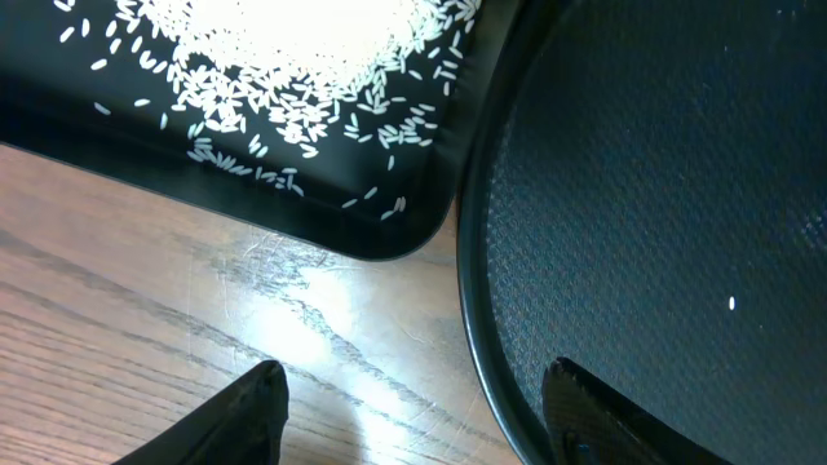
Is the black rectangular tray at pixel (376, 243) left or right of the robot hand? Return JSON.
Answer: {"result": "left"}
